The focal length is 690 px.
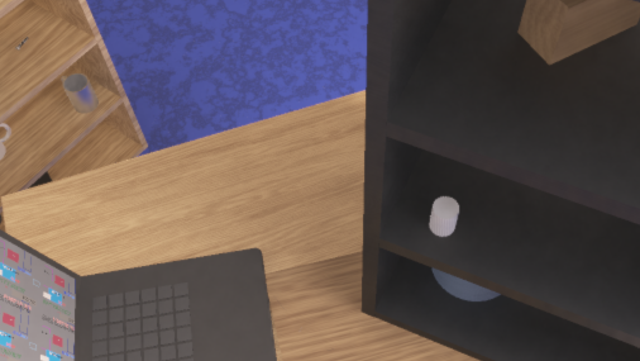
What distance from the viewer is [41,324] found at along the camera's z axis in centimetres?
73.1

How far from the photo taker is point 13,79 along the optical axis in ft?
5.442

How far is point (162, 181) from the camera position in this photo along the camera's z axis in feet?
3.004

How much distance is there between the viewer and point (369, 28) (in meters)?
0.432

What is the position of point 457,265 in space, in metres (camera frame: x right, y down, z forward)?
(0.125, 0.077, 0.619)

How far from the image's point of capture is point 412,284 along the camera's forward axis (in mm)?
796

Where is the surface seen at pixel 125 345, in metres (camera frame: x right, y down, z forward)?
(-0.219, 0.186, 0.777)

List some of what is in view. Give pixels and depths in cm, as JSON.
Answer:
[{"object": "cap", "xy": [444, 215], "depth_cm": 61.2}]

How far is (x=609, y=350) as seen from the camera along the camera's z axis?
74.0cm

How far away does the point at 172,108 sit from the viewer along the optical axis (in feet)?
7.163

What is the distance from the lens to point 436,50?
1.754 feet
